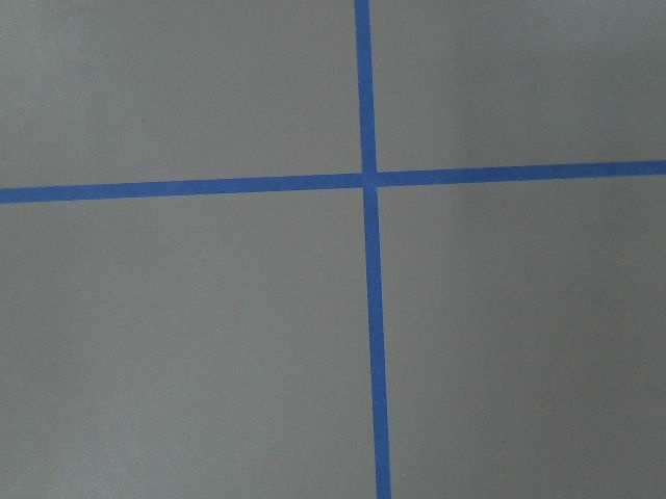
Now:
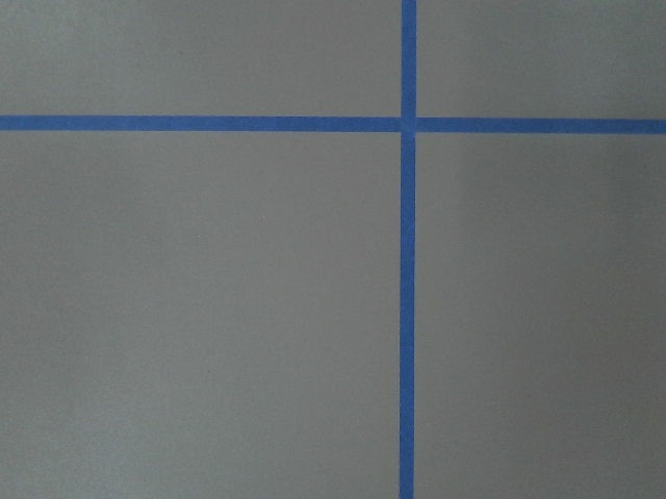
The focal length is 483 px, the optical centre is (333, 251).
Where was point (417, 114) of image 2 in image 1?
[378, 170]
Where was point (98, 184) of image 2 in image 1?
[66, 253]
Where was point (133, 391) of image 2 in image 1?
[109, 457]
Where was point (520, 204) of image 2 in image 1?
[484, 252]
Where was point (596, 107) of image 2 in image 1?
[554, 154]
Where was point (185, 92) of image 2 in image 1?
[148, 159]
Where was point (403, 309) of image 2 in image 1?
[373, 362]
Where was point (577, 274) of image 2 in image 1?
[545, 320]
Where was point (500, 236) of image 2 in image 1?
[466, 285]
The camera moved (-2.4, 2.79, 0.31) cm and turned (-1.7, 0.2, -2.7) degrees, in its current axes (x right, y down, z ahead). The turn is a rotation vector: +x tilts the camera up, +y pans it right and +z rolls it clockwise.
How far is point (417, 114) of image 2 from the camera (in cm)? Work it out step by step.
In image 1: (378, 170)
Lens distortion: small
With the camera's turn undone = (378, 170) rotated by (1.7, -0.2, 2.7) degrees = (381, 157)
Disparity in y = 157 − 114 = 43 px
Pixels from centre = 157 − 251 = -94 px
Depth = (focal length × move down − pixels from centre × move ahead) / disparity = (483 × 2.79 − (-94) × 0.31) / 43 = (1347.57 − (-29.14)) / 43 = 1376.71 / 43 = 32.0 cm
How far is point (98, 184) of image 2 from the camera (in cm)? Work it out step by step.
In image 1: (66, 253)
Lens distortion: small
With the camera's turn undone = (66, 253) rotated by (1.7, -0.2, 2.7) degrees = (64, 226)
Disparity in y = 226 − 184 = 42 px
Pixels from centre = 226 − 251 = -25 px
Depth = (focal length × move down − pixels from centre × move ahead) / disparity = (483 × 2.79 − (-25) × 0.31) / 42 = (1347.57 − (-7.75)) / 42 = 1355.32 / 42 = 32.3 cm
